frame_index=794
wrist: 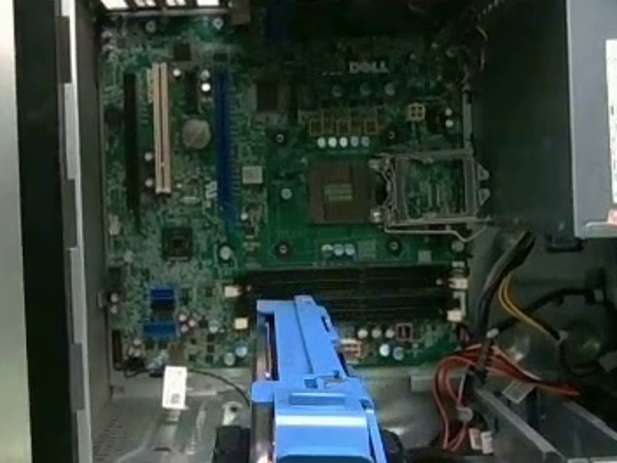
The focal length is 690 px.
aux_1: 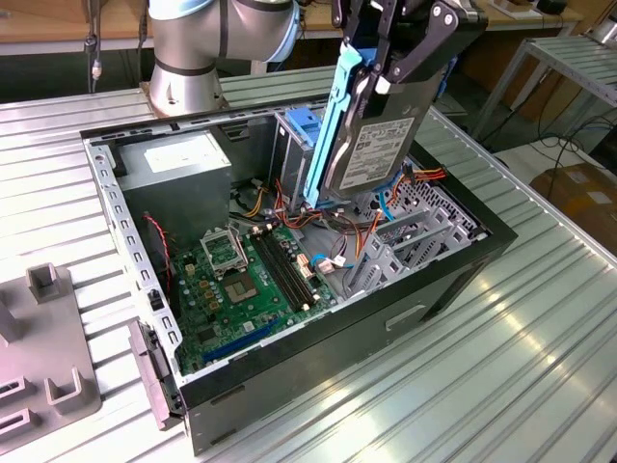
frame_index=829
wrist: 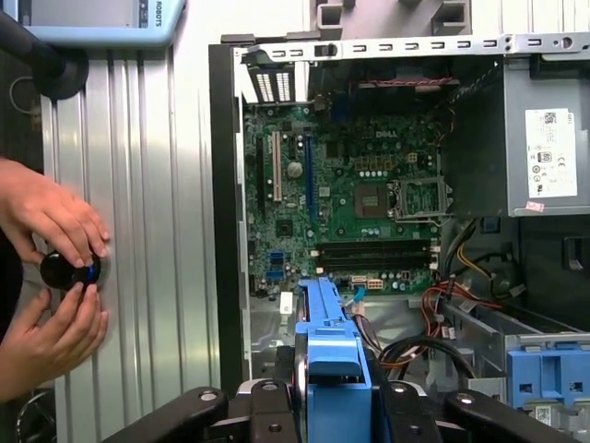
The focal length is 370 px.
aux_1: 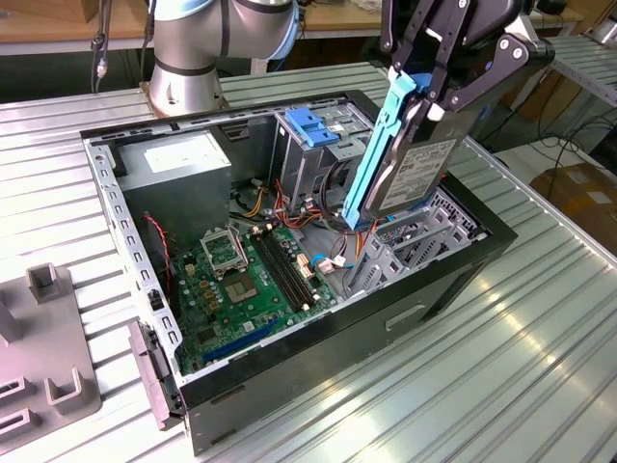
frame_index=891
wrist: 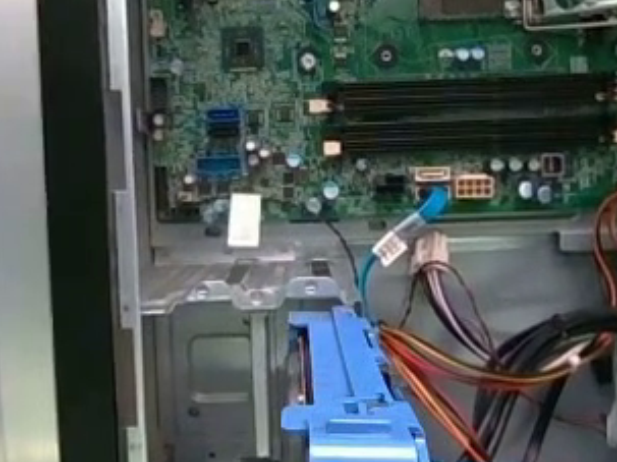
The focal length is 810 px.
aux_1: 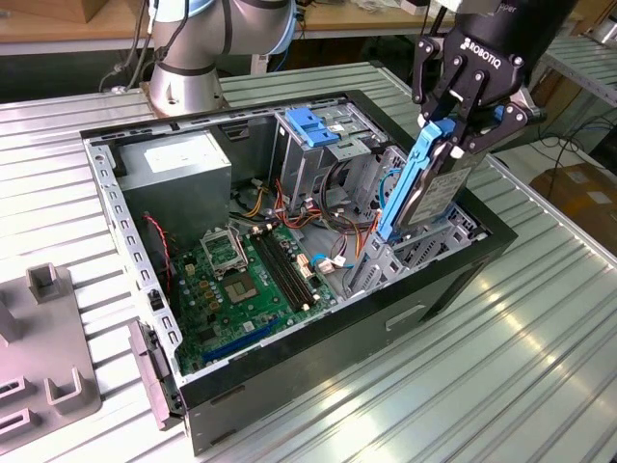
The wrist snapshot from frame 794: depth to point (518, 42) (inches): 15.5
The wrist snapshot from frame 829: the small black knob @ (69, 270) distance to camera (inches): 17.4
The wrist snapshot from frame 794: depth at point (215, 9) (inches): 17.7
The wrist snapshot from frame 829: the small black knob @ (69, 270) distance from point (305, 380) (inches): 16.7
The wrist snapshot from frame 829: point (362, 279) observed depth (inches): 18.1
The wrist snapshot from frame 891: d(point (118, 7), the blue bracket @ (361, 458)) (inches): 7.0
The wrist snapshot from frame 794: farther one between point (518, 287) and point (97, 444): point (518, 287)
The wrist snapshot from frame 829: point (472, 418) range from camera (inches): 3.9
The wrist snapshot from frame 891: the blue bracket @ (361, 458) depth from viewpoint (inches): 4.9
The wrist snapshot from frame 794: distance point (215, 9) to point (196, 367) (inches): 9.5
